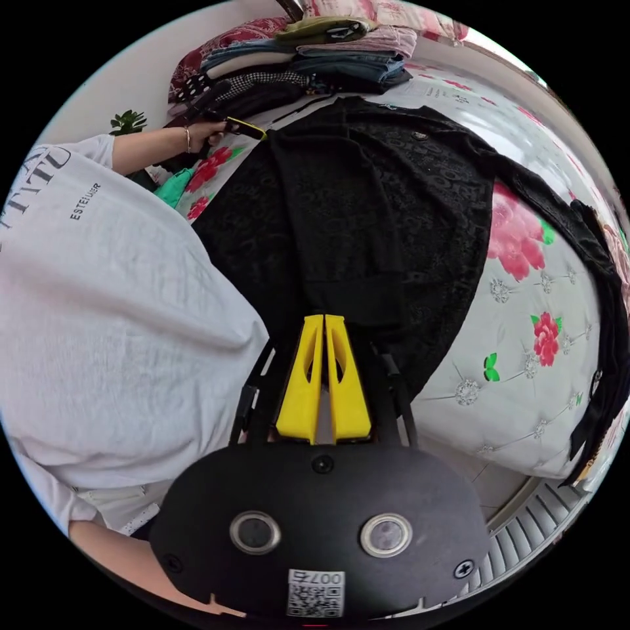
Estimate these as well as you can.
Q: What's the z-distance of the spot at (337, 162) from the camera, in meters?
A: 0.298 meters
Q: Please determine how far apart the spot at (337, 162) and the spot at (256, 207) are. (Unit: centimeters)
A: 19.5 centimeters
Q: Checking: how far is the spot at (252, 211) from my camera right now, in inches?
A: 13.1 inches
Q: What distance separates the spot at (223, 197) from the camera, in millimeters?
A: 370 millimeters
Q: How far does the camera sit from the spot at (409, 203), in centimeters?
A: 25.0 centimeters
